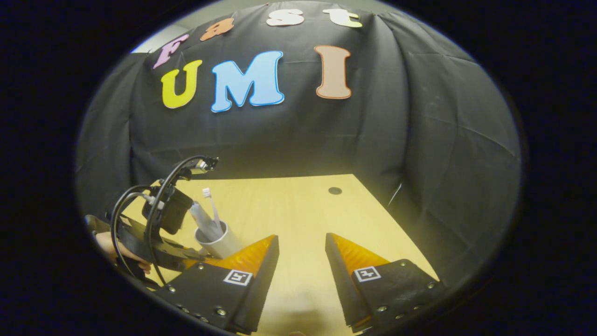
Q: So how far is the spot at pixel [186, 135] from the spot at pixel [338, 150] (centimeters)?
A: About 74.6 cm
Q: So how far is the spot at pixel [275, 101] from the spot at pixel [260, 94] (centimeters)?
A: About 7.6 cm
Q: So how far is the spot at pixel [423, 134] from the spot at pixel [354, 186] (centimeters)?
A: About 38.9 cm
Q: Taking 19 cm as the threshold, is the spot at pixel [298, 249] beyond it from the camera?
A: Yes
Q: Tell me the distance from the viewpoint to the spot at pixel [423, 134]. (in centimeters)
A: About 42.2 cm
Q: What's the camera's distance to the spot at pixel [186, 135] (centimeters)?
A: About 57.8 cm
